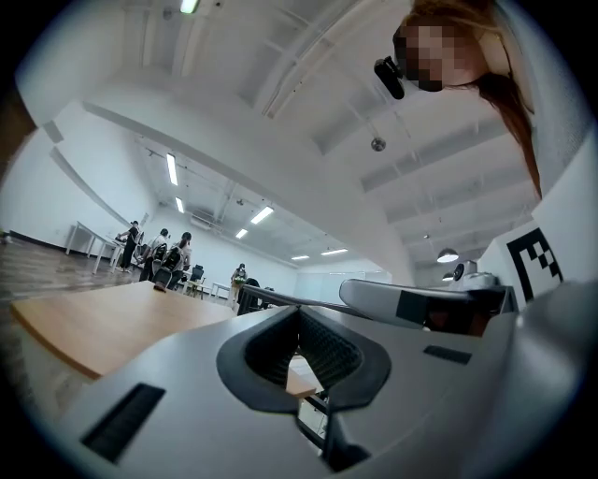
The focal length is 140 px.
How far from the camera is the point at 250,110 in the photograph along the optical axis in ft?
5.844

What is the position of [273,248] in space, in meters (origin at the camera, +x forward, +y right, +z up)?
(6.978, -1.289, -0.507)

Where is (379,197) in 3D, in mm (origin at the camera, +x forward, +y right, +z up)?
(3585, 2271, 1138)

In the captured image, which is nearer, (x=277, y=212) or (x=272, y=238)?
(x=277, y=212)

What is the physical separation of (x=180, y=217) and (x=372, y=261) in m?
7.531

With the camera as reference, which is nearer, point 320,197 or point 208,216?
point 320,197

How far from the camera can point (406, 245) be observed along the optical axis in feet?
16.064

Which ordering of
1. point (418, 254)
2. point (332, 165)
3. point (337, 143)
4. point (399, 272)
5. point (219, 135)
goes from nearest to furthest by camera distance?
point (219, 135) < point (337, 143) < point (332, 165) < point (399, 272) < point (418, 254)

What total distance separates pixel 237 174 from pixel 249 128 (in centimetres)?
83.4

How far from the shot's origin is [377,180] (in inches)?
118.13

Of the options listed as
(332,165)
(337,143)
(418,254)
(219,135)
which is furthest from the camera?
(418,254)

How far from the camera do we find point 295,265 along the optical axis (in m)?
7.126

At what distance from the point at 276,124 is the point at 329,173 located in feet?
4.464

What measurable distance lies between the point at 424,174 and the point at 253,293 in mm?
4018

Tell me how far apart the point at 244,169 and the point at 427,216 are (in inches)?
197.99

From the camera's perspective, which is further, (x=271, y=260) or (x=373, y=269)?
(x=271, y=260)

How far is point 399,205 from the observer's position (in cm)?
362.0

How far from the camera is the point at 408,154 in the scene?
2209 mm

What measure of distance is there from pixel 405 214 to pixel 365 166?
2.209 meters

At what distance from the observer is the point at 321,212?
2402 mm

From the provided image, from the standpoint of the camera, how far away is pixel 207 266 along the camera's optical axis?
5618 mm

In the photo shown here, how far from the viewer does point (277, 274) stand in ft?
22.082

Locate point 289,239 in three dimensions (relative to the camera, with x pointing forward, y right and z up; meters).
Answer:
(6.607, -0.465, -0.080)
